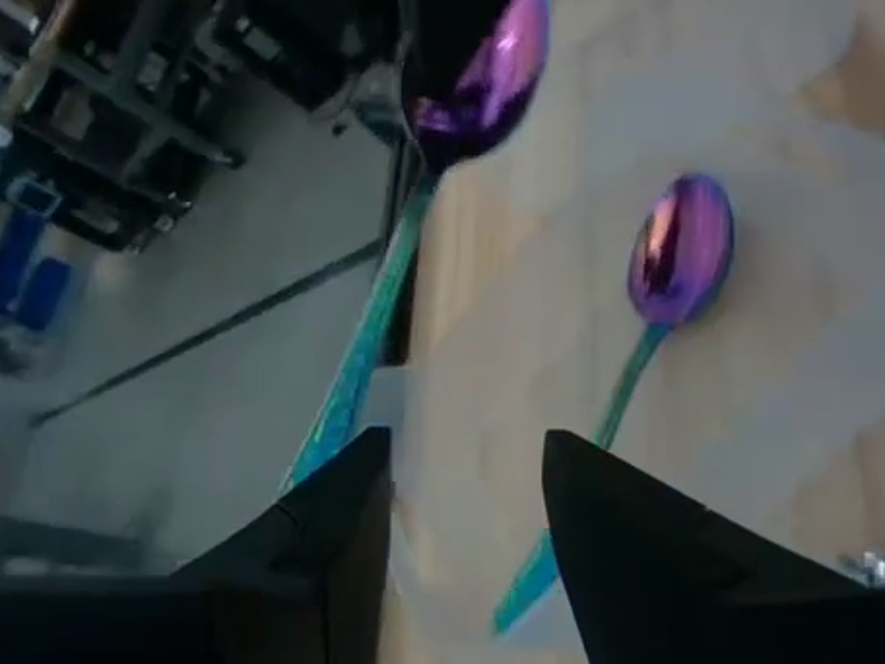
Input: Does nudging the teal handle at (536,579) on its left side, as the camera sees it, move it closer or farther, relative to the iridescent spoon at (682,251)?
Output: closer
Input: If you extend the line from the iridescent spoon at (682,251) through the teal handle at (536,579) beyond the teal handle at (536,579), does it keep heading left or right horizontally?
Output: left
